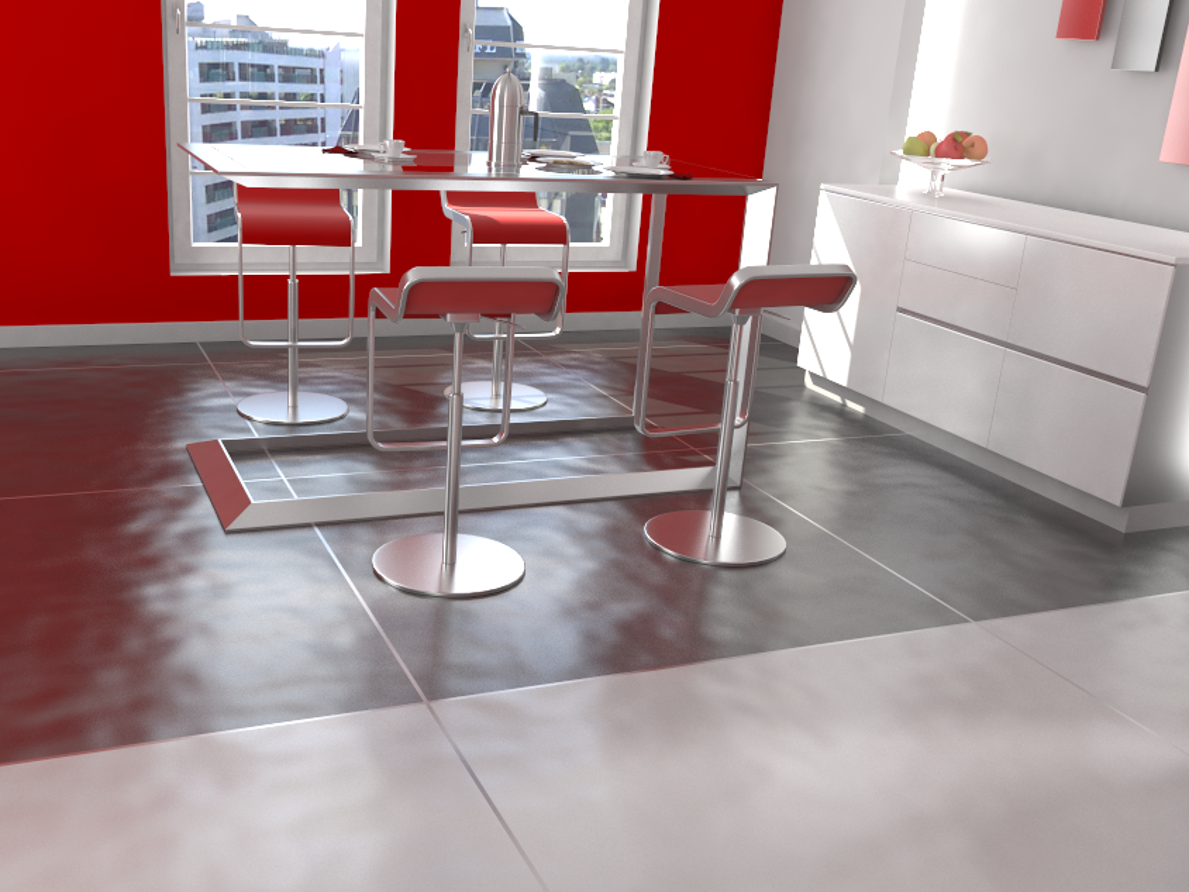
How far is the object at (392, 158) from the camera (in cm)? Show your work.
Endpoints: (373, 158), (416, 158)
Actual span ≈ 13.1 cm
Apparent span = 416 - 373 = 43 px
Focal length ≈ 1250 px
Depth = focal length · actual span / apparent span = 1250 · 13.1 / 43 = 380.8 cm
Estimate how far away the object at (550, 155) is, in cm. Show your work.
Endpoints: (522, 156), (585, 155)
Actual span ≈ 21.5 cm
Apparent span = √((585 - 522)² + (156 - 155)²) = 63 px
Depth = focal length · actual span / apparent span = 1250 · 21.5 / 63 = 426.6 cm
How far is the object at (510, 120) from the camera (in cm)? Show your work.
Endpoints: (508, 70), (504, 173)
Actual span ≈ 31.9 cm
Apparent span = √((508 - 504)² + (173 - 70)²) = 103 px
Depth = focal length · actual span / apparent span = 1250 · 31.9 / 103 = 387.1 cm
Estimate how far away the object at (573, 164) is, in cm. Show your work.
Endpoints: (538, 164), (601, 164)
Actual span ≈ 19.9 cm
Apparent span = 601 - 538 = 63 px
Depth = focal length · actual span / apparent span = 1250 · 19.9 / 63 = 394.8 cm
